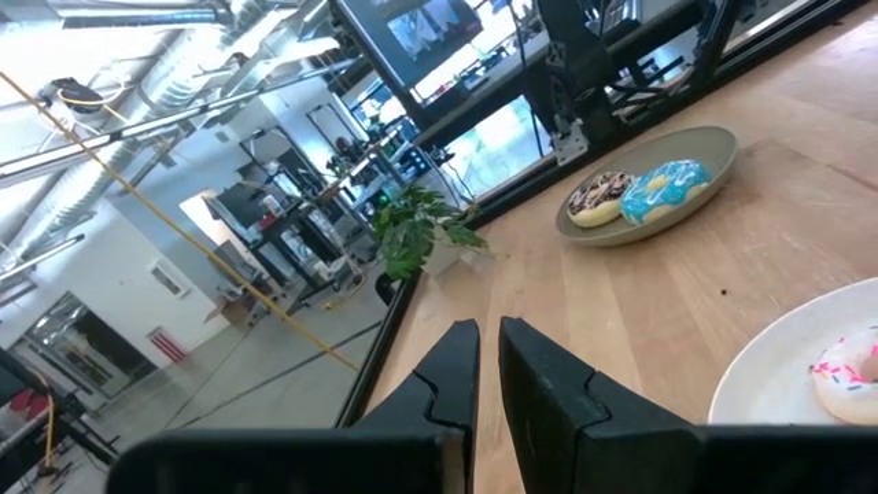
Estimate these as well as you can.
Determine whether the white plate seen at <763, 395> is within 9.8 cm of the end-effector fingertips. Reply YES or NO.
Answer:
NO
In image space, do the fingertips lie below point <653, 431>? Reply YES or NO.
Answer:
NO
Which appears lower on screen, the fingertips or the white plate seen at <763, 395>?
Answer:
the white plate seen at <763, 395>
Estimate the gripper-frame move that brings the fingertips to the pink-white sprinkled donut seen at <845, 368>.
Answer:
right: 17.6 cm, down: 6.5 cm and forward: 7.7 cm
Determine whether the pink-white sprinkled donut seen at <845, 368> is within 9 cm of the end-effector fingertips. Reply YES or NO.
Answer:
NO
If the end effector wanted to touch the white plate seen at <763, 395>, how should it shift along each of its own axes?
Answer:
right: 15.6 cm, down: 9.3 cm and forward: 9.2 cm
